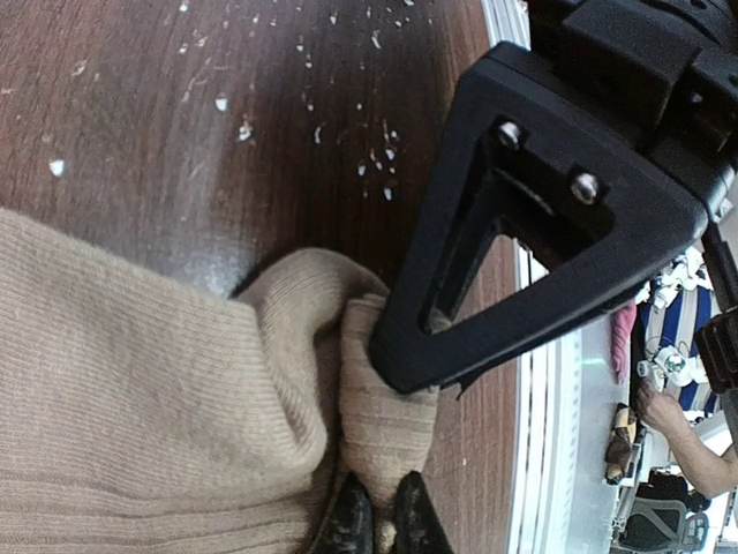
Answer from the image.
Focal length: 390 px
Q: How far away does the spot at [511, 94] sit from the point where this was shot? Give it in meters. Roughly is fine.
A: Looks like 0.08 m.
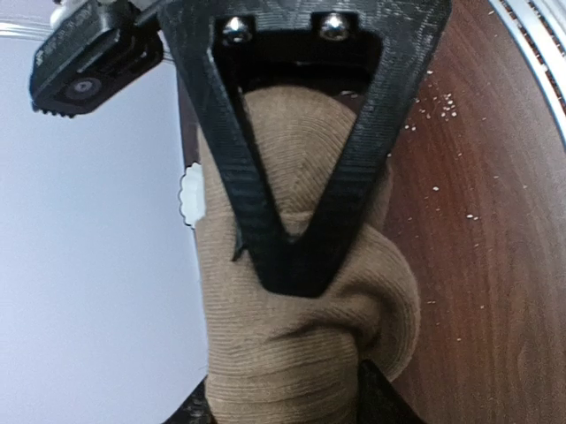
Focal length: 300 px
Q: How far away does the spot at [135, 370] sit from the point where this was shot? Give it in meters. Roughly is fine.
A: Looks like 0.53 m.
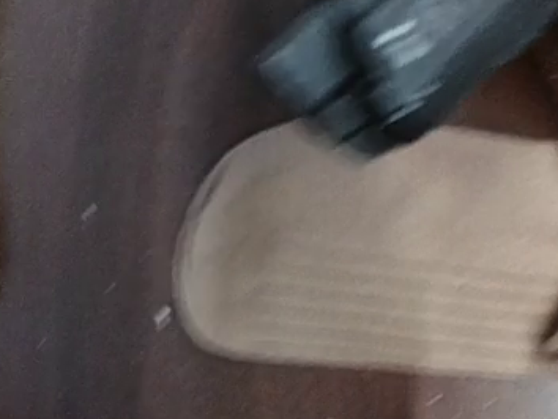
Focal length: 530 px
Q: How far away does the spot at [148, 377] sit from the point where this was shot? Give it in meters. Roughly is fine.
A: Looks like 0.18 m.
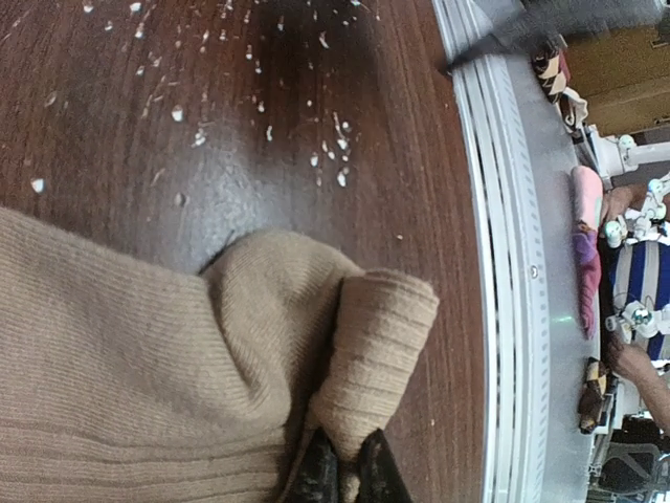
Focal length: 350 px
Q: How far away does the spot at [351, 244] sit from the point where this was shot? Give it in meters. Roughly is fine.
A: Looks like 0.12 m.
